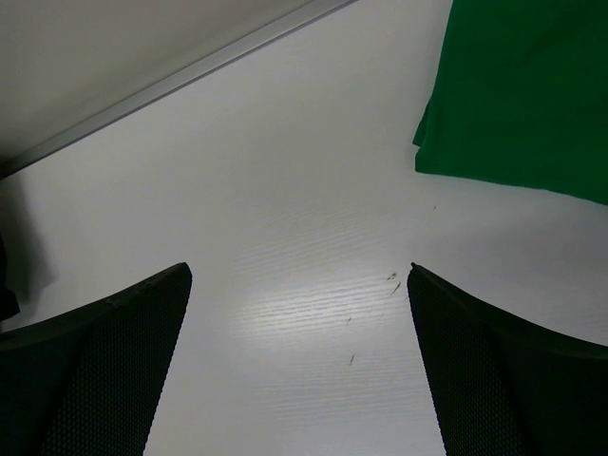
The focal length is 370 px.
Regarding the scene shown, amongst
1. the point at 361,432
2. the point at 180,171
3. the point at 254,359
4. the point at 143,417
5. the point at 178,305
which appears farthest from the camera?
the point at 180,171

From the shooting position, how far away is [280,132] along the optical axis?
0.413 metres

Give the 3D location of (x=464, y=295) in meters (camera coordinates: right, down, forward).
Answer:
(0.045, 0.021, 0.110)

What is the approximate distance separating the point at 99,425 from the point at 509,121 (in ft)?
1.073

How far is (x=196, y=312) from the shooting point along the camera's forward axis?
0.431m

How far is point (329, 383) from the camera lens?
35.9 cm

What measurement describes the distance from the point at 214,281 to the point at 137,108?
0.272 meters

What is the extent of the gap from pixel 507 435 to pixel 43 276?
2.134 ft

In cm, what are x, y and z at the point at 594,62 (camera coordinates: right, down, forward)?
(21.6, -12.5, 28.2)

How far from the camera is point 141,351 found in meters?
0.107

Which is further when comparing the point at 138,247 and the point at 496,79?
the point at 138,247

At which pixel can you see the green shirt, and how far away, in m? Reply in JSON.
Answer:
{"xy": [522, 85], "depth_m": 0.299}

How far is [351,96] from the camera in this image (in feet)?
1.259

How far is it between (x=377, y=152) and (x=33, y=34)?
1.251ft

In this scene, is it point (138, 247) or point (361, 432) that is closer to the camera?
point (361, 432)

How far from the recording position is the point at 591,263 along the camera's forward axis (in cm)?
28.6

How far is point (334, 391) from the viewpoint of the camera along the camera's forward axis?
1.168ft

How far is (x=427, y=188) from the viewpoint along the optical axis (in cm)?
34.3
